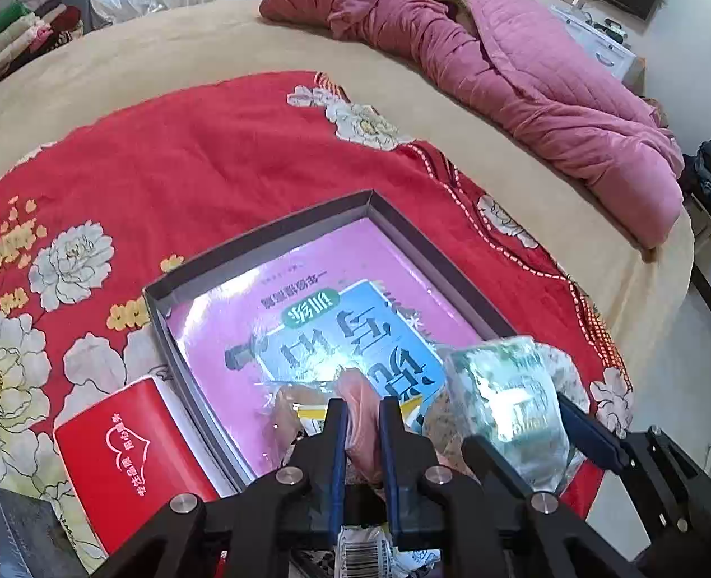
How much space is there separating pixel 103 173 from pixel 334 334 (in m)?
0.350

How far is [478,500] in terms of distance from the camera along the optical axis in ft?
0.205

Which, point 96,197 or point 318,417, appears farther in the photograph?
point 96,197

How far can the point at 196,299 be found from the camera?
0.251 m

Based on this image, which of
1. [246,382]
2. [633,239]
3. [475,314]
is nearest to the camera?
[246,382]

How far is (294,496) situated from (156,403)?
106 mm

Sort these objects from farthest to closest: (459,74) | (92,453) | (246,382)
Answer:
(459,74), (246,382), (92,453)

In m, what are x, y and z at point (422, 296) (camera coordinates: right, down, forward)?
(0.058, 0.006, 0.294)

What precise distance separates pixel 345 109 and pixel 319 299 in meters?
0.300

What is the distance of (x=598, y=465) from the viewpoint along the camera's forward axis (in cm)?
12.2

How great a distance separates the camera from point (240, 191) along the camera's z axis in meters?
0.335

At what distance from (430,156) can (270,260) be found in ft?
0.794

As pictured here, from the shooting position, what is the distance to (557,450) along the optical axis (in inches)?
5.26

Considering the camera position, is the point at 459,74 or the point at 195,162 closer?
the point at 195,162

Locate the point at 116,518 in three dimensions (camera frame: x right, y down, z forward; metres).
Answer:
(-0.106, 0.096, 0.097)

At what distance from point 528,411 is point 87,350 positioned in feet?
1.007

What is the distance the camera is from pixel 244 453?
0.199m

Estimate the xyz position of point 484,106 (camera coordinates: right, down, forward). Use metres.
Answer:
(0.238, -0.349, 0.551)

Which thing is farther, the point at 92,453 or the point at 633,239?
the point at 633,239

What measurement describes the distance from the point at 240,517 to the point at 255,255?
241mm

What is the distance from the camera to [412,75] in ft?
2.104

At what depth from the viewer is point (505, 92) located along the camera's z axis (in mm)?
509

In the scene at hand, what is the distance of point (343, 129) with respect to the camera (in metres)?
0.412
